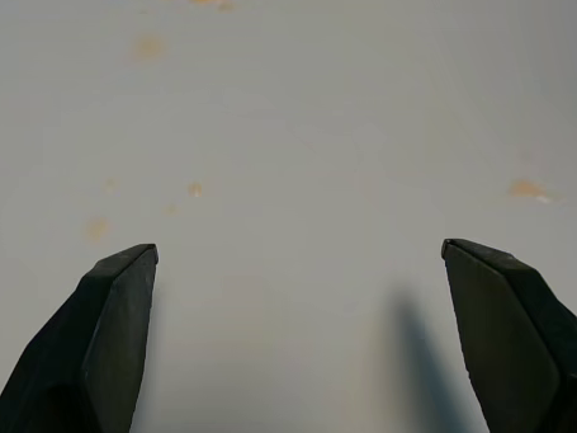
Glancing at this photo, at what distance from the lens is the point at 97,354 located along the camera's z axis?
0.078 meters

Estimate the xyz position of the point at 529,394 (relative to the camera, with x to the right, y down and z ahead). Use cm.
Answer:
(4.1, 3.0, 8.6)

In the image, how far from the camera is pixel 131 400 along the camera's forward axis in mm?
94

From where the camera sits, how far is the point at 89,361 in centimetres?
7.5

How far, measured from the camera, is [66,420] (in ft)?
0.240

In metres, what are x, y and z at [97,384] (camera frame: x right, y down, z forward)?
(-0.030, 0.027, 0.077)

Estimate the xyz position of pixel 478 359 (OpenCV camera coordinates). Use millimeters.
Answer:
(40, 31, 107)

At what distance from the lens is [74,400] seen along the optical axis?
72mm

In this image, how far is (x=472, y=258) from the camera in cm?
11.3

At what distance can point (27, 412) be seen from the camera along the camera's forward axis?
65 millimetres

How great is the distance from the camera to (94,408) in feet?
0.244

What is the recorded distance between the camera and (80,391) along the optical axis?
7.1cm
